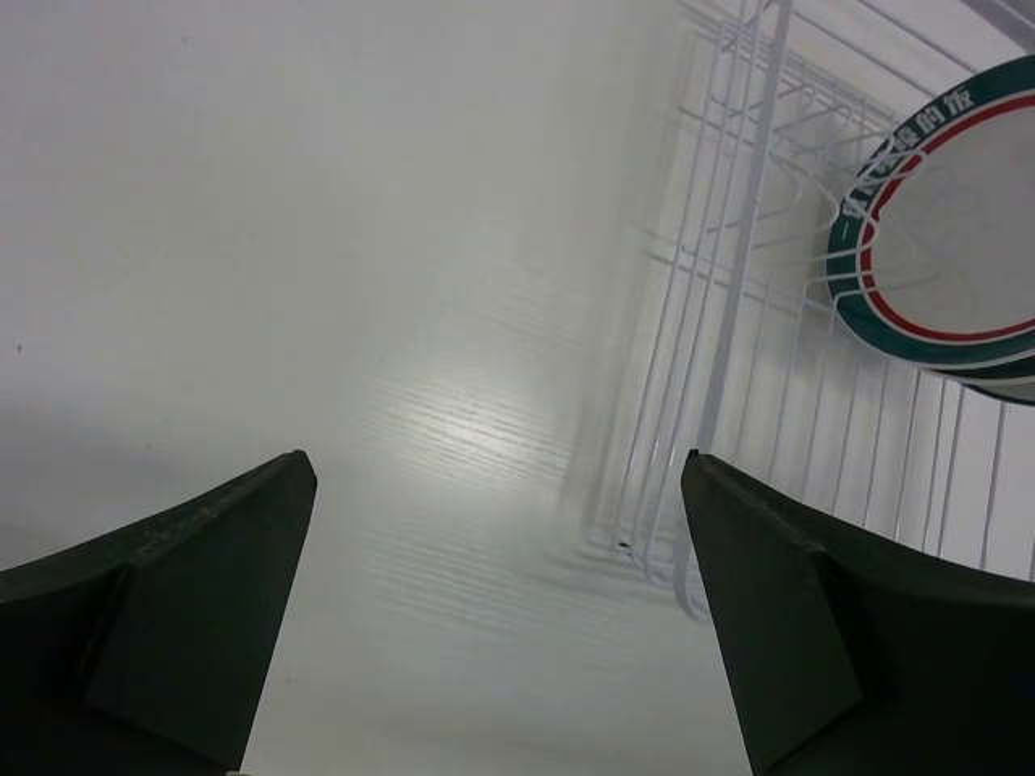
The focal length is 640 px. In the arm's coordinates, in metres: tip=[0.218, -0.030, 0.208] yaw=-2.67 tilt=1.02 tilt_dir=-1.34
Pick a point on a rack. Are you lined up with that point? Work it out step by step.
Rack: pixel (736, 324)
Spot straight below the gripper: (370, 460)
Error right in the picture ≈ 0.248 m
Error up in the picture ≈ 0.092 m
Picture right, in the arm's axes = (cos(yaw), sin(yaw)) = (cos(-2.67), sin(-2.67)) = (-0.891, -0.454)
Picture up, in the arm's axes = (-sin(yaw), cos(yaw)) = (0.454, -0.891)
Move = error right × picture right + error up × picture up = 0.248 × (-0.891, -0.454) + 0.092 × (0.454, -0.891) = (-0.179, -0.195) m
Goal = tip + move = (0.218, -0.030) + (-0.179, -0.195) = (0.039, -0.225) m
Distance to move = √((-0.179)² + (-0.195)²) = 0.265 m
Lined up (within 0.02 m)? 0.265 ≥ 0.02, so no
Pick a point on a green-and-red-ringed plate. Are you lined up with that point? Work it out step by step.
Green-and-red-ringed plate: pixel (954, 227)
Spot straight below the gripper: (370, 460)
Error right in the picture ≈ 0.364 m
Error up in the picture ≈ 0.151 m
Picture right, in the arm's axes = (cos(yaw), sin(yaw)) = (cos(-2.67), sin(-2.67)) = (-0.891, -0.454)
Picture up, in the arm's axes = (-sin(yaw), cos(yaw)) = (0.454, -0.891)
Move = error right × picture right + error up × picture up = 0.364 × (-0.891, -0.454) + 0.151 × (0.454, -0.891) = (-0.256, -0.300) m
Goal = tip + move = (0.218, -0.030) + (-0.256, -0.300) = (-0.038, -0.330) m
Distance to move = √((-0.256)² + (-0.300)²) = 0.394 m
Lined up (within 0.02 m)? 0.394 ≥ 0.02, so no
